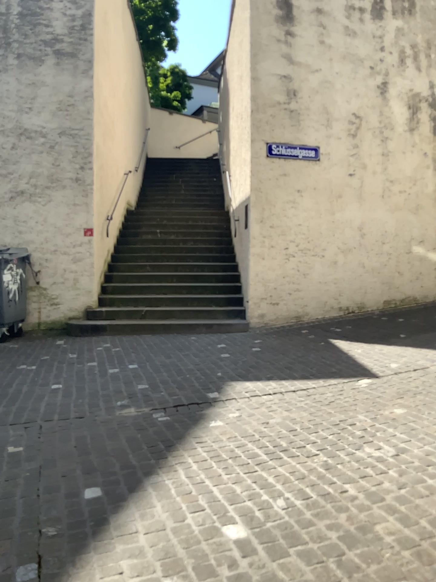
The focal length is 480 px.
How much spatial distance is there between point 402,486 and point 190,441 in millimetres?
1337

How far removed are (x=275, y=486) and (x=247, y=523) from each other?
37cm

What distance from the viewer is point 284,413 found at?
12.0ft

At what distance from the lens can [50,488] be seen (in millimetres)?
2529

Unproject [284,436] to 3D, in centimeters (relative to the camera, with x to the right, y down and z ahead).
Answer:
(43, 97, 318)

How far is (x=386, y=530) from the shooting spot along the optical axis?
2092 millimetres

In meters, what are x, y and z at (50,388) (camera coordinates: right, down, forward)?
(-1.61, 0.95, 4.57)

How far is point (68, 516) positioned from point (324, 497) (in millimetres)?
1229

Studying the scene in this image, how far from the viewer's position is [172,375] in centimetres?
499

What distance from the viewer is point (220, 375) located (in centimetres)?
497

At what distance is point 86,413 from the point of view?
150 inches

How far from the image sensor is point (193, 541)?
6.63 feet

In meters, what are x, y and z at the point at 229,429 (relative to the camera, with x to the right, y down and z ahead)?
(0.07, 0.99, 3.38)

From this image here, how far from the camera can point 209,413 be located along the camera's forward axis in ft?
12.3

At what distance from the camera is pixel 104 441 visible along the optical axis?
3.21 metres
